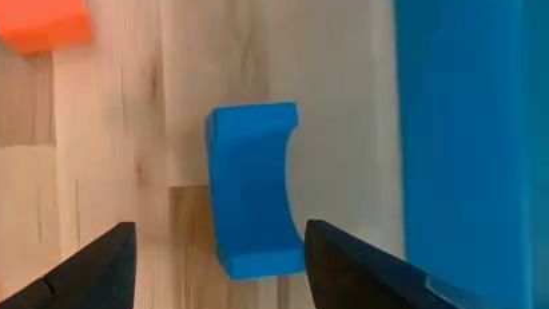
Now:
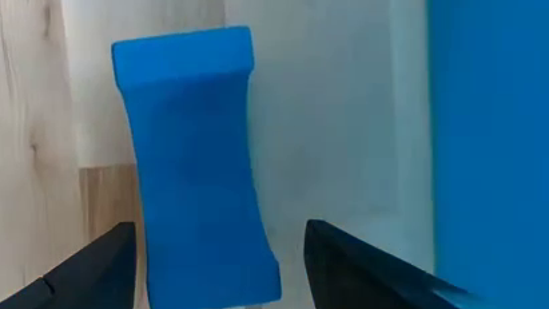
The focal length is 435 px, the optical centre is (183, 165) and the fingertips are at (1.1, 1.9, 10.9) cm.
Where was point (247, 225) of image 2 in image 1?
[286, 222]
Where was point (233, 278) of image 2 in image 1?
[272, 256]
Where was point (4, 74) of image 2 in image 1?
[122, 121]
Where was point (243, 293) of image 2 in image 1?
[278, 266]
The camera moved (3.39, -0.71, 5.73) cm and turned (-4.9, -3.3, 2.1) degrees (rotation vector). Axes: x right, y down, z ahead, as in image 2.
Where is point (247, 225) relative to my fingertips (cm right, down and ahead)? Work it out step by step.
In image 1: (286, 222)
Lens distortion: small
Corrected for the turn = (286, 222) rotated by (4.9, 3.3, -2.1) degrees = (313, 181)
Parallax in x = 313 − 247 = 66 px
Pixels from centre = 313 − 183 = 130 px
Depth = (focal length × move right − pixels from centre × move ahead) ÷ parallax = (435 × 3.39 − 130 × 5.73) ÷ 66 = (1474.65 − 744.9) ÷ 66 = 729.75 ÷ 66 = 11.1 cm
Right of the camera = (x − centre x) × depth ÷ focal length = (247 − 183) × 11.1 ÷ 435 = 1.6 cm
Down from the camera = (y − centre y) × depth ÷ focal length = (225 − 165) × 11.1 ÷ 435 = 1.5 cm
From the fingertips = (right, down, depth) − fingertips = (1.6, 1.5, 11.1) − (1.1, 1.9, 10.9) = (0.5, -0.4, 0.2) cm
Would closing now pinch that exact spot? yes
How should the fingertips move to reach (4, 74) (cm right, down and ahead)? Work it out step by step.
In image 1: (122, 121)
Lens distortion: small
Corrected for the turn = (122, 121) rotated by (4.9, 3.3, -2.1) degrees = (145, 85)
Parallax in x = 145 − 4 = 141 px
Pixels from centre = 145 − 183 = -38 px
Depth = (focal length × move right − pixels from centre × move ahead) ÷ parallax = (435 × 3.39 − (-38) × 5.73) ÷ 141 = (1474.65 − (-217.74)) ÷ 141 = 1692.39 ÷ 141 = 12.0 cm
Right of the camera = (x − centre x) × depth ÷ focal length = (4 − 183) × 12.0 ÷ 435 = -4.9 cm
Down from the camera = (y − centre y) × depth ÷ focal length = (74 − 165) × 12.0 ÷ 435 = -2.5 cm
From the fingertips = (right, down, depth) − fingertips = (-4.9, -2.5, 12.0) − (1.1, 1.9, 10.9) = (-6.0, -4.4, 1.1) cm
Would closing now pinch that exact spot? no
